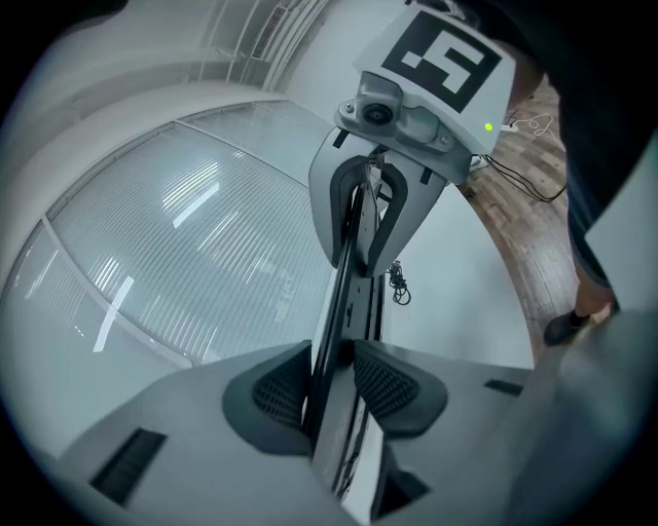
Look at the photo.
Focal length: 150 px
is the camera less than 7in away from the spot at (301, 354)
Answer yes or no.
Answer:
yes
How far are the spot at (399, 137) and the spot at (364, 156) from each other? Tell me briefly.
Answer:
It comes to 1.3in.
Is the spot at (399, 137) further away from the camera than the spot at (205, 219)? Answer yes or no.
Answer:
no
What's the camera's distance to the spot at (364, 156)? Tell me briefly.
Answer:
Its depth is about 4.4in.
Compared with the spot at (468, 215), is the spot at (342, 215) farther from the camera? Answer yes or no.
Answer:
no
